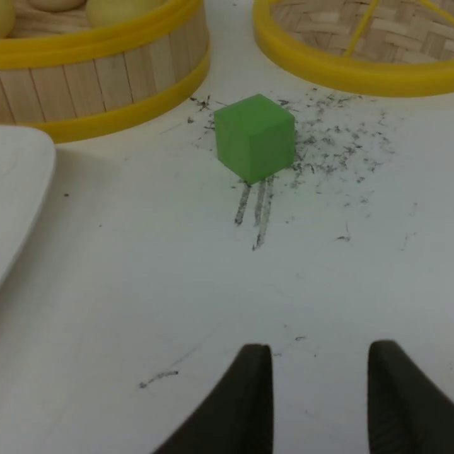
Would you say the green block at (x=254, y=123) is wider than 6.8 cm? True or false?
false

